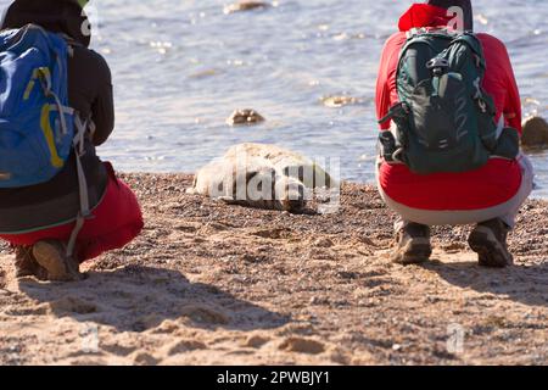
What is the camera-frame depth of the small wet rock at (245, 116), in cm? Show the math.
Edges: (226, 121), (265, 119)
Actual size parallel to the image plane ≈ 34.7 cm
Apparent size = √((265 − 226)² + (121 − 119)²) = 39 px
Focal length ≈ 1630 px
Depth = focal length × actual size / apparent size = 1630 × 34.7 / 39 = 1450.3 cm
